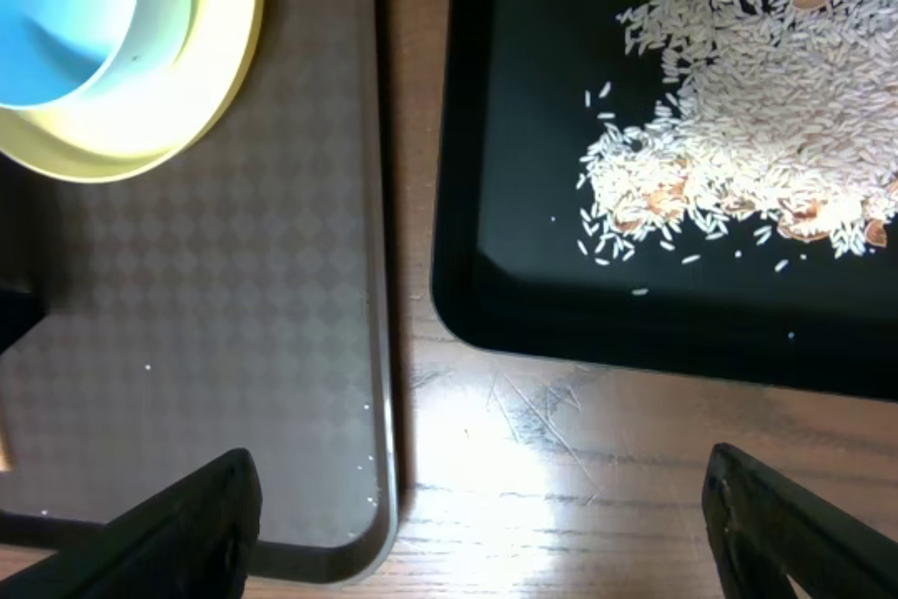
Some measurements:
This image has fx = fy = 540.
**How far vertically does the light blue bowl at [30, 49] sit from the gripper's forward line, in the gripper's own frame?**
2.9 in up

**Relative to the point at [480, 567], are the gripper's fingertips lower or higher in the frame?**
higher

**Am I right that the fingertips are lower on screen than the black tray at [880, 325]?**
yes

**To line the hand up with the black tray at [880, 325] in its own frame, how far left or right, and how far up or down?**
6.6 in to the right, then 1.2 in down

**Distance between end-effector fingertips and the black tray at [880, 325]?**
around 8.3 in

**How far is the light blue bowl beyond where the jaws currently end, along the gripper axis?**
around 8.3 in

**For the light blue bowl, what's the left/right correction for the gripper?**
8.4 in to the left

